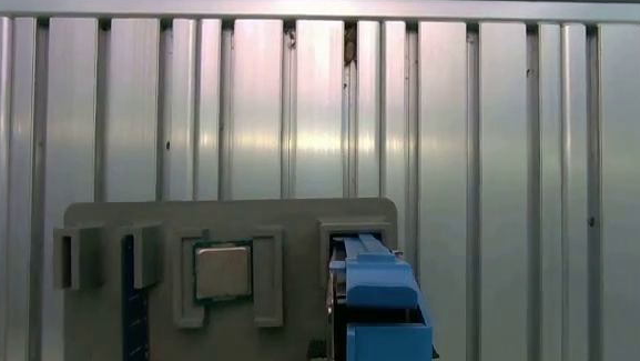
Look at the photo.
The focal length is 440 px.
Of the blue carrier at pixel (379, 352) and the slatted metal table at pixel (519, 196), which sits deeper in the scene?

the slatted metal table

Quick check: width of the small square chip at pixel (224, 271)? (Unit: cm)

3.2 cm

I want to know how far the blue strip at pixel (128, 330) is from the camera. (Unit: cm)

25.1 cm

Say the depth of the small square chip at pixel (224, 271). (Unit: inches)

10.4 in

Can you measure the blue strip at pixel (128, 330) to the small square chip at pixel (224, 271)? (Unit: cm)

6.3 cm

